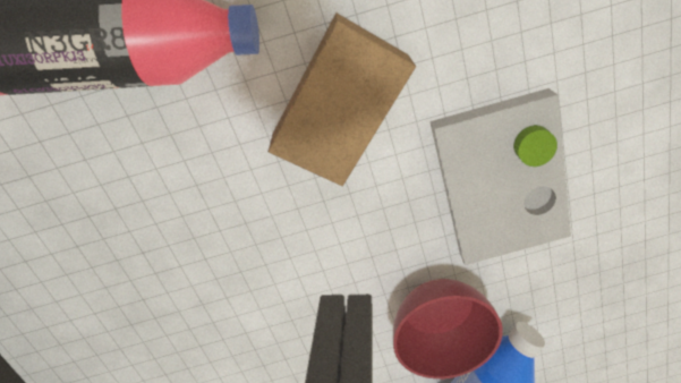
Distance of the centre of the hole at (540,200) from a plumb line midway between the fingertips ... 187 mm
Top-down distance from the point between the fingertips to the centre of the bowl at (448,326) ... 223 mm
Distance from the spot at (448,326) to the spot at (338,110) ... 250 mm
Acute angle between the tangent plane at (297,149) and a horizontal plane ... 0 degrees
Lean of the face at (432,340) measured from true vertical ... 34 degrees
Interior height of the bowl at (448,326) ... 38 mm
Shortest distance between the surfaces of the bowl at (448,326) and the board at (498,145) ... 15 mm
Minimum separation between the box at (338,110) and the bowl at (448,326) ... 122 mm
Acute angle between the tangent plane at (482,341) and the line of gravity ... 14 degrees
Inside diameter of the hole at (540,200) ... 27 mm
